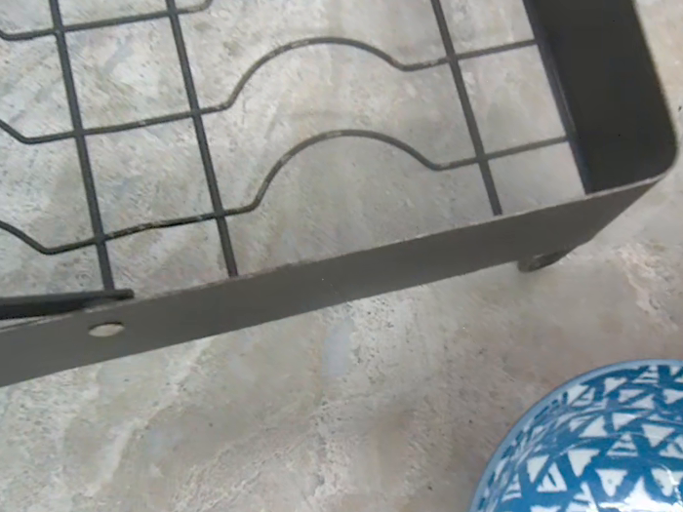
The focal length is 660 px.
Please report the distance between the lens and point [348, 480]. I'd say 8.5 in.
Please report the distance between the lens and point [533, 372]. I'd say 9.0 in.
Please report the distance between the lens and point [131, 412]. I'd say 8.5 in.
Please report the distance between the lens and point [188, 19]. I'd say 9.7 in.
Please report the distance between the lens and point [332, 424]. I'd say 8.7 in.
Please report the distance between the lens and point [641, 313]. I'd say 9.3 in.
